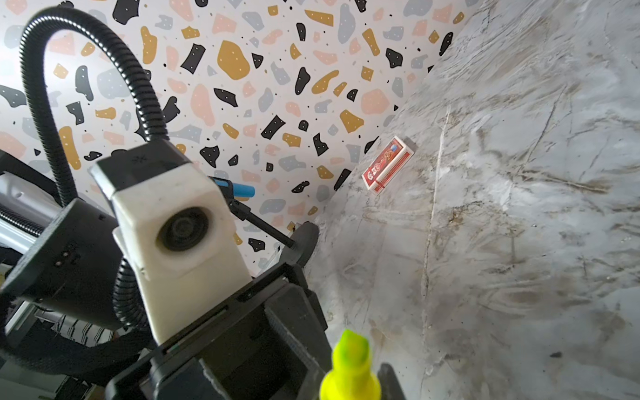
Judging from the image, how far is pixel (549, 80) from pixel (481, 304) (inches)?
around 9.7in
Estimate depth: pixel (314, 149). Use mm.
around 700mm
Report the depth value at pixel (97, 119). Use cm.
around 64.2cm
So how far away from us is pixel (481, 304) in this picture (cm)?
around 25.4cm
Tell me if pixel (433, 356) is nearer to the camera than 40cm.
yes
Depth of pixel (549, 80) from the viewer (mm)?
around 323mm
